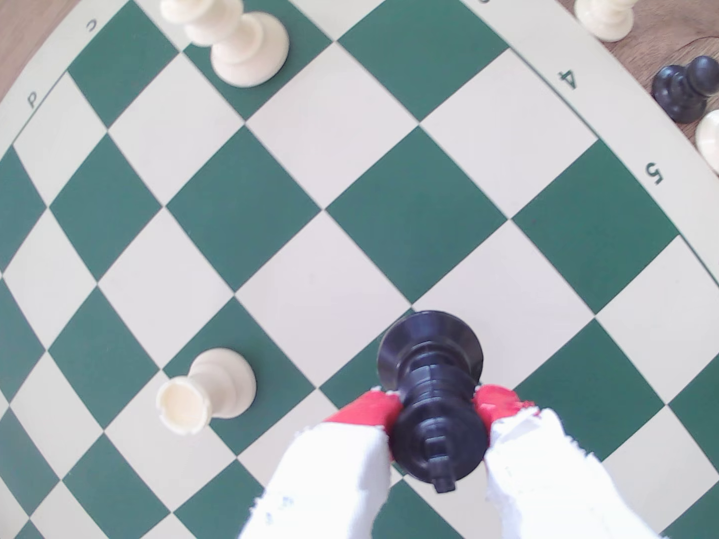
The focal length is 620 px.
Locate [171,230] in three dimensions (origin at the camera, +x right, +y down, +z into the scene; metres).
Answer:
(-0.060, -0.012, 0.185)

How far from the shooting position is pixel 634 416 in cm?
16.6

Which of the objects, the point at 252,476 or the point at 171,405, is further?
the point at 252,476

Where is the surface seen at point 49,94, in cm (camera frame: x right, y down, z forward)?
(-12.0, -6.7, 19.3)

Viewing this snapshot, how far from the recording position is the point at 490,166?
170 millimetres

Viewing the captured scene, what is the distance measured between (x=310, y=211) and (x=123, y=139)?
0.237ft

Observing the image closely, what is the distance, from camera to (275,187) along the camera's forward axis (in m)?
0.180

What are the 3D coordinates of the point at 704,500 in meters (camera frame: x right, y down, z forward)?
(0.112, 0.077, 0.162)

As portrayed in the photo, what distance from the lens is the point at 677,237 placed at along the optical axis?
0.162 m

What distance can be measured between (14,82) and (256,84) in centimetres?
11.6

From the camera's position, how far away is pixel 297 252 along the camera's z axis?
17.9 centimetres

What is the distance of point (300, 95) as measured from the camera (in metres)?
0.178

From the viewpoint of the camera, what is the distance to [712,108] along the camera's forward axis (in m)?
0.160

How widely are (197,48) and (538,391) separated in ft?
0.497

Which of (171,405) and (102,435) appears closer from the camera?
(171,405)

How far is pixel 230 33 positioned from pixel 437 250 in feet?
0.277

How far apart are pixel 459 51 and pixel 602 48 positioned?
44 mm

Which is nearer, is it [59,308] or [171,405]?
[171,405]

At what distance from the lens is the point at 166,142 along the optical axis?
0.607ft

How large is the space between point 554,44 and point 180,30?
0.121 metres

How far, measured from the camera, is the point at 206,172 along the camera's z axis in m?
0.183
